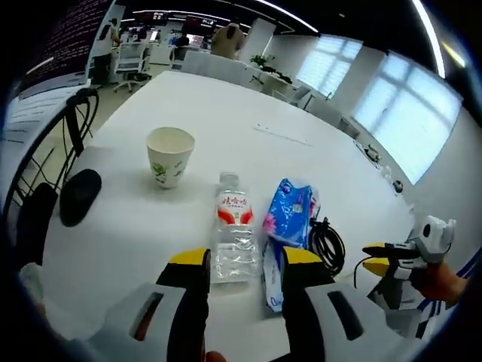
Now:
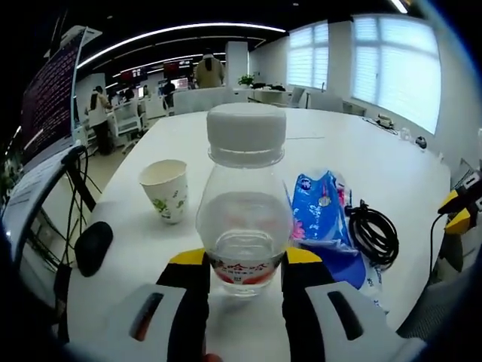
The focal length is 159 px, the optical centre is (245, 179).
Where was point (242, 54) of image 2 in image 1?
[265, 34]
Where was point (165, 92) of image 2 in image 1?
[177, 43]
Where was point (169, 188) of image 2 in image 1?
[174, 158]
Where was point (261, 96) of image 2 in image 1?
[266, 79]
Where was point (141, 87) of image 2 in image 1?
[155, 30]
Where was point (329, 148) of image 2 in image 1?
[313, 159]
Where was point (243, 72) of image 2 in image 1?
[259, 51]
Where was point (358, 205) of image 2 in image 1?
[321, 220]
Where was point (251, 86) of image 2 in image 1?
[261, 67]
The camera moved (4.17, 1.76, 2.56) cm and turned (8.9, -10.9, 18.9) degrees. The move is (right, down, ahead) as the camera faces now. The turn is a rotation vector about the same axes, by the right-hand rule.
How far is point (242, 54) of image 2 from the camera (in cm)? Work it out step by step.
In image 1: (265, 34)
Lens distortion: too large to triangulate
Depth by eye ≈ 448.7 cm
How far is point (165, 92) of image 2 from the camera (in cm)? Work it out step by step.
In image 1: (177, 43)
Lens distortion: too large to triangulate
Depth by eye ≈ 205.4 cm
